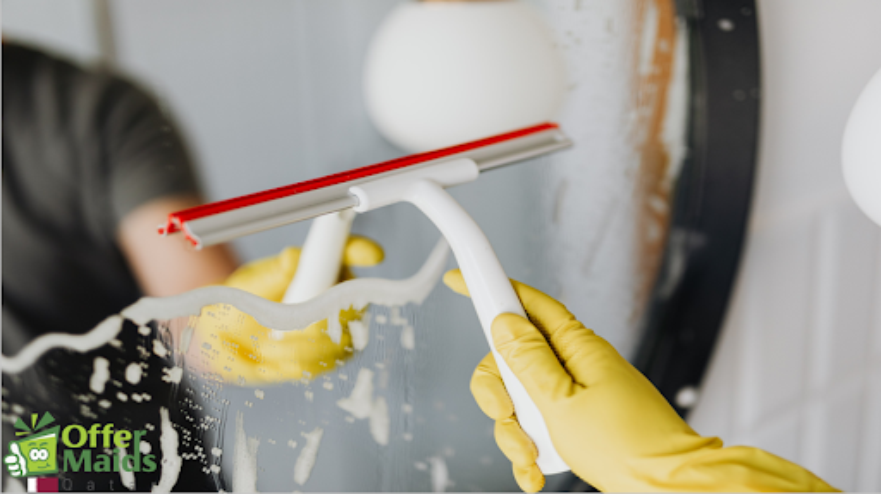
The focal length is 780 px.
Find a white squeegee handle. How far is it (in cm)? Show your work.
Pixel: (470, 265)
Edge pixels: (418, 169), (566, 469)
Span in the image = √((566 - 418)² + (469 - 169)²) = 335 px
True span ≈ 19.0 cm
Depth = focal length · true span / span in the image = 780 · 19.0 / 335 = 44.2 cm
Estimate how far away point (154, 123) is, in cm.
47.9
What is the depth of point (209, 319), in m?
0.486
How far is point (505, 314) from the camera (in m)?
0.441
